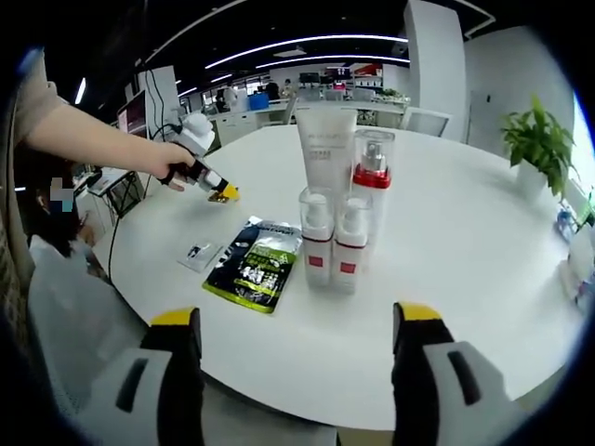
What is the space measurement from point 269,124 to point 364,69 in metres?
3.725

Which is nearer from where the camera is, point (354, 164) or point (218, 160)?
point (354, 164)

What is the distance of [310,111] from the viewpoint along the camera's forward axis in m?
0.169

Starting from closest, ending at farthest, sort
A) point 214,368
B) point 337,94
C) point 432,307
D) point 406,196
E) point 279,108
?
point 214,368 < point 432,307 < point 406,196 < point 279,108 < point 337,94

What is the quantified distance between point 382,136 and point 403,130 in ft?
3.275

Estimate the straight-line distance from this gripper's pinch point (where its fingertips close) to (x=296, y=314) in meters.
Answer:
0.089

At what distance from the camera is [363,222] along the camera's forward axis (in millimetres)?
156

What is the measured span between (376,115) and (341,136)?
449.2 centimetres

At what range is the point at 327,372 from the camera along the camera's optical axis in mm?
145

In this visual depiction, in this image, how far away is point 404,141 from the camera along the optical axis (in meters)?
0.698

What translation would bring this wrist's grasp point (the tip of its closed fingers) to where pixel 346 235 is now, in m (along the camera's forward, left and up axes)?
(0.035, -0.031, 0.044)

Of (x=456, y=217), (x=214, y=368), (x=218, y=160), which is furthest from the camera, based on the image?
(x=218, y=160)

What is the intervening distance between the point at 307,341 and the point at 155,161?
13.57 inches

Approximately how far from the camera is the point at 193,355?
6.4 cm

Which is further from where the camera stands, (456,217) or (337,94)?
(337,94)

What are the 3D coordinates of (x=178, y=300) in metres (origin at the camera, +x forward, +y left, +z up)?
(0.223, 0.165, -0.111)

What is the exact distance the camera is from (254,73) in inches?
176.20

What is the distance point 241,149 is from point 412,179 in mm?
668

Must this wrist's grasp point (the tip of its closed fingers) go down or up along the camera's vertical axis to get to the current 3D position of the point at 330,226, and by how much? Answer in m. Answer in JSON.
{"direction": "up", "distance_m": 0.051}

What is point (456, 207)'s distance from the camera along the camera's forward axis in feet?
1.035

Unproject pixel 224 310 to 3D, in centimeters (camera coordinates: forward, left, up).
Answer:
(21.0, 8.8, -10.9)

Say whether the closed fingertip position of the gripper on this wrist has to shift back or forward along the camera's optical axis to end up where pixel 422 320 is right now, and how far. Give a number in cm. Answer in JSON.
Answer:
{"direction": "back", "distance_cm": 5.5}

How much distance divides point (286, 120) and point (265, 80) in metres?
4.016

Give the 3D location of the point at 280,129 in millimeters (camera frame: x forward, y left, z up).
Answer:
(1022, 92, 524)

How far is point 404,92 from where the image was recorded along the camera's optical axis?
368.8 centimetres

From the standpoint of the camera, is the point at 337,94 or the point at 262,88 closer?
the point at 337,94

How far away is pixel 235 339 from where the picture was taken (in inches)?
7.08
